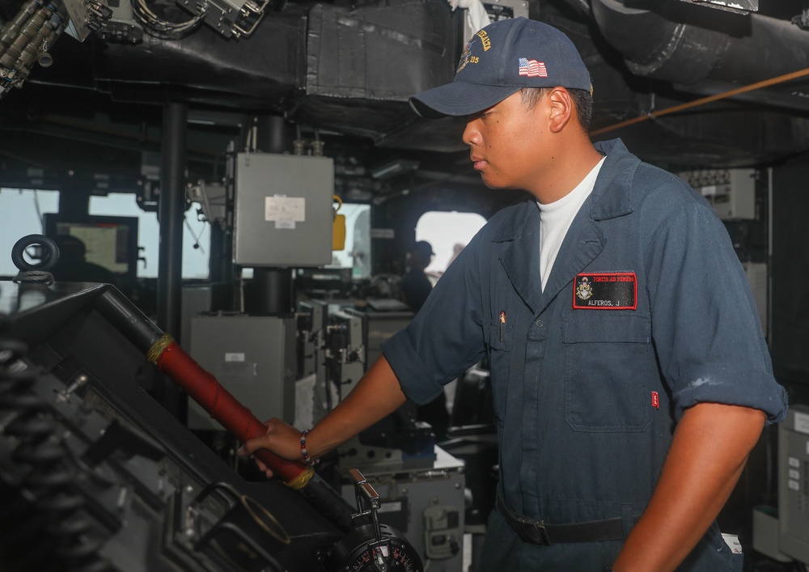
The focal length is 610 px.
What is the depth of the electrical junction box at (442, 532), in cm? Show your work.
Opposite edges: (442, 505), (442, 559)
Actual size ≈ 22.1 cm
Apparent size = 559 − 505 = 54 px
Distance from the camera = focal length × actual size ÷ apparent size = 610 × 22.1 ÷ 54 = 249.6 cm
